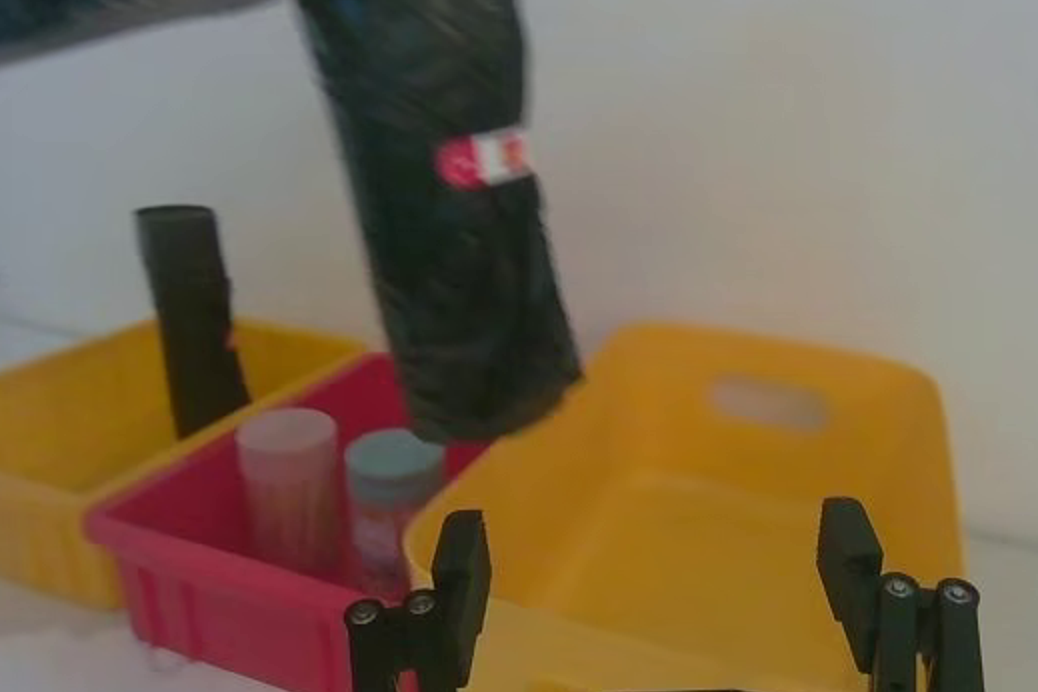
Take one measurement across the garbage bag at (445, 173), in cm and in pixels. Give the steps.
Real size ≈ 4.0 cm
Edge pixels: (357, 198), (525, 152)
Size in pixels = √((525 − 357)² + (198 − 152)²) = 174 px
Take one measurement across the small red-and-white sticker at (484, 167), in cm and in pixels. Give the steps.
Real size ≈ 1.1 cm
Edge pixels: (478, 136), (488, 187)
Size in pixels = √((488 − 478)² + (187 − 136)²) = 52 px
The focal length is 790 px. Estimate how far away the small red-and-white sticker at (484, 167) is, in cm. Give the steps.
Depth = focal length × real size / size in pixels = 790 × 1.1 / 52 = 16.7 cm
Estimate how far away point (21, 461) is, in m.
0.496
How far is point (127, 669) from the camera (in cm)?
36.6
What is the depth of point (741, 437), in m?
0.527
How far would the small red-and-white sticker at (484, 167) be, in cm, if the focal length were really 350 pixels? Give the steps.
Depth = focal length × real size / size in pixels = 350 × 1.1 / 52 = 7.4 cm
